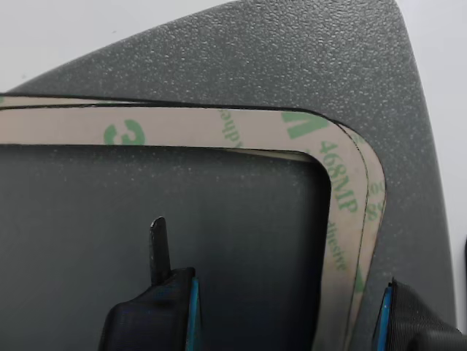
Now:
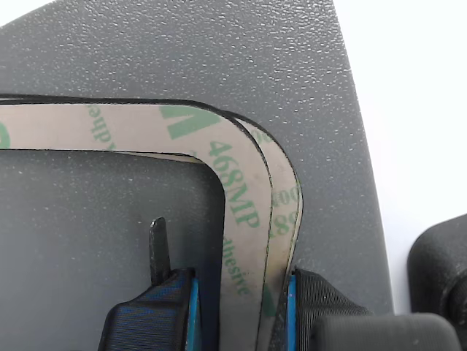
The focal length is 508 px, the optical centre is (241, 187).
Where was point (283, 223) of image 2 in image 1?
[373, 210]
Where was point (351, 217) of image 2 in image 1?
[422, 208]
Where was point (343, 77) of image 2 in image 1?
[416, 92]
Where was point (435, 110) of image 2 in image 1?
out of view
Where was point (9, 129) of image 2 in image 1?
[144, 128]
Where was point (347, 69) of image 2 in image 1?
[419, 85]
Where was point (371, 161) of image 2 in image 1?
[437, 161]
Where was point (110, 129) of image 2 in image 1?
[239, 130]
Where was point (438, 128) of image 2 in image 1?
out of view
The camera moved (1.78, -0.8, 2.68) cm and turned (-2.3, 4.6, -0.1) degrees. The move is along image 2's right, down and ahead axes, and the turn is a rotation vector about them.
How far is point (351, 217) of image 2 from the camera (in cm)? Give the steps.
Same point in image 1: (422, 208)
Lens distortion: too large to triangulate
Estimated depth ≈ 14.2 cm
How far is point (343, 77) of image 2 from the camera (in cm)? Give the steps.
Same point in image 1: (416, 92)
Lens distortion: too large to triangulate
Estimated depth ≈ 12.8 cm
